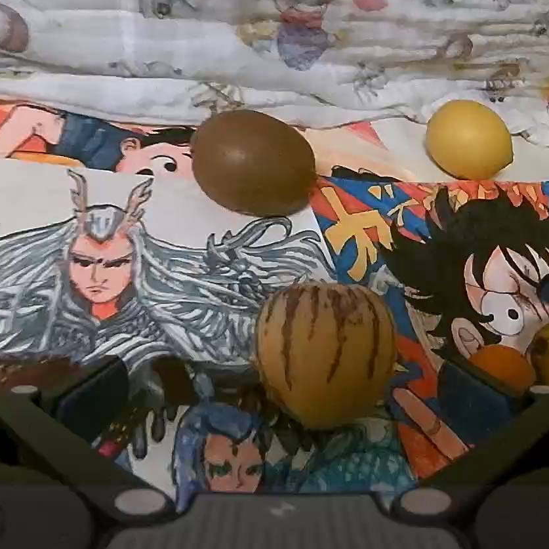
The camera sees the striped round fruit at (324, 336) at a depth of 6.1 inches.
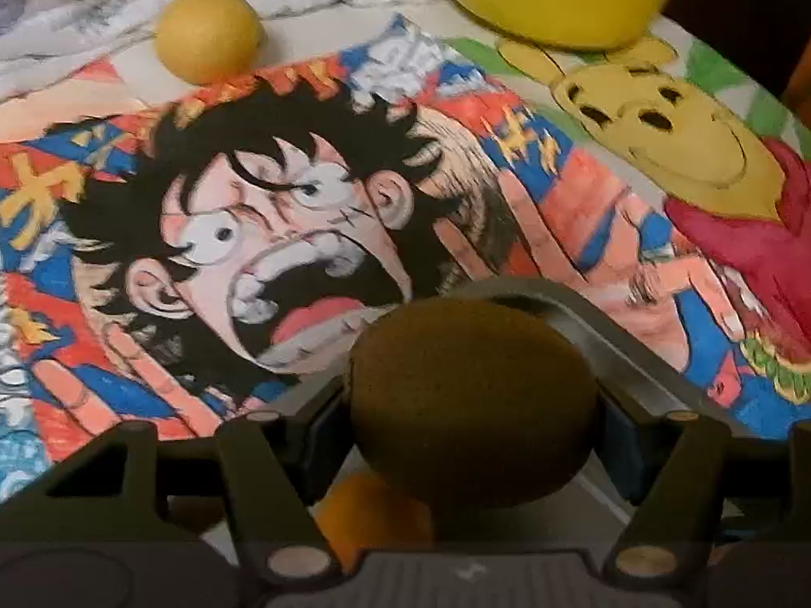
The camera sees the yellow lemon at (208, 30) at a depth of 11.0 inches.
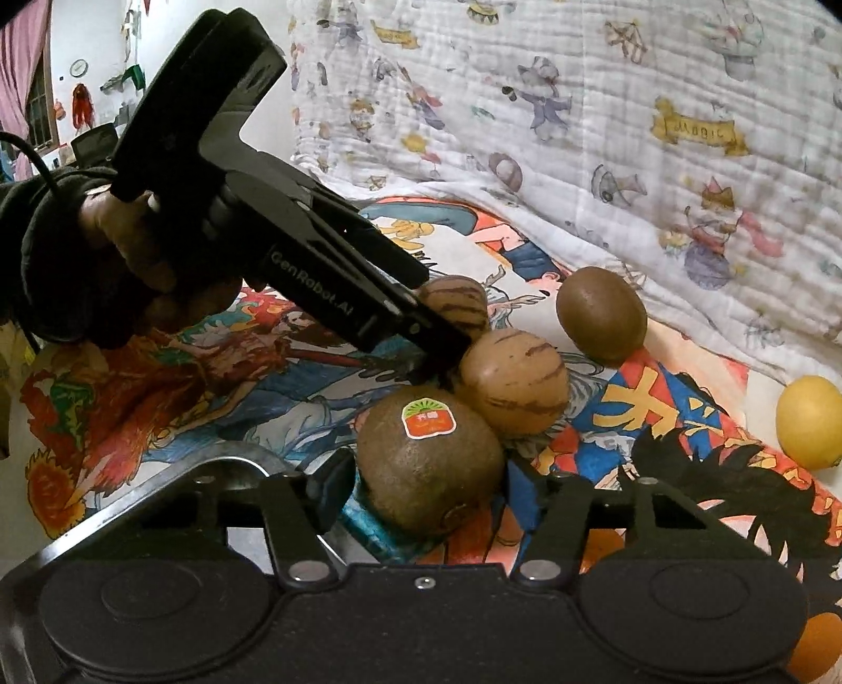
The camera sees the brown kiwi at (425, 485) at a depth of 4.6 inches.
